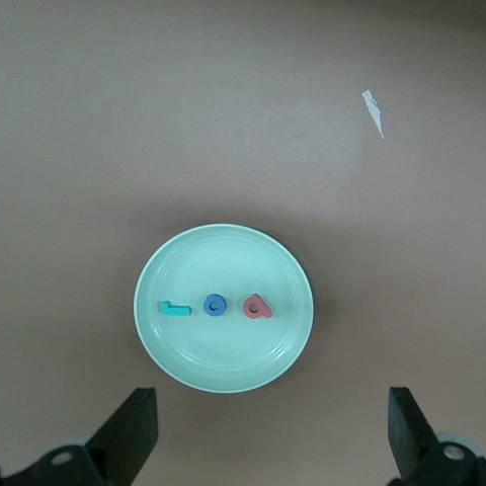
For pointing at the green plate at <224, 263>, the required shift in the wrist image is up.
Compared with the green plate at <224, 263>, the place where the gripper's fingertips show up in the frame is lower.
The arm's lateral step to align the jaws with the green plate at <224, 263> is 7.5cm left.
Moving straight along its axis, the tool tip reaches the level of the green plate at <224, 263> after 28.8cm.
